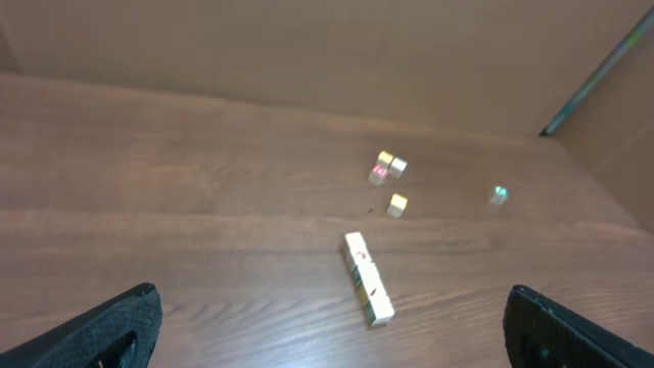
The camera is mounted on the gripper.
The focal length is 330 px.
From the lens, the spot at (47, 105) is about 0.657 m away.
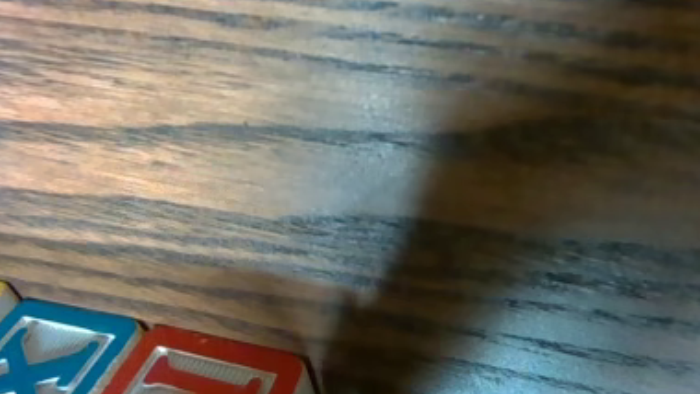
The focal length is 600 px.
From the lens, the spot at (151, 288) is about 0.094 m away.
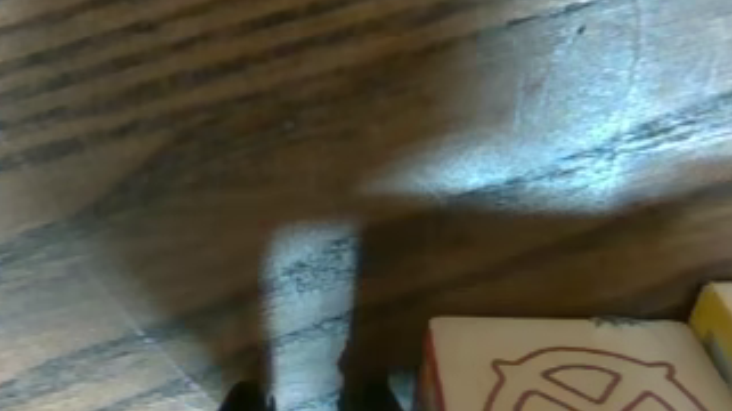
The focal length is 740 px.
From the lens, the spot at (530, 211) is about 0.081 m away.
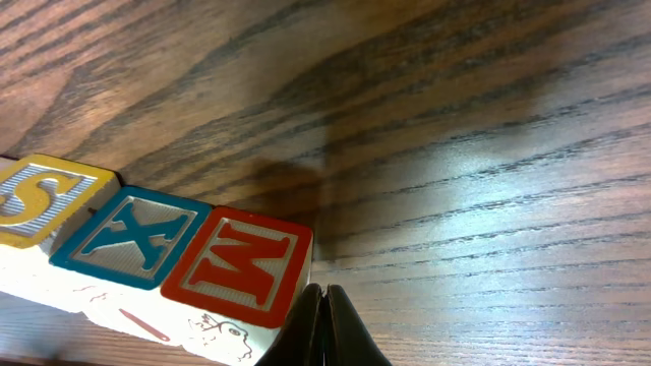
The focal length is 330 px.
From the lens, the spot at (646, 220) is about 0.067 m away.
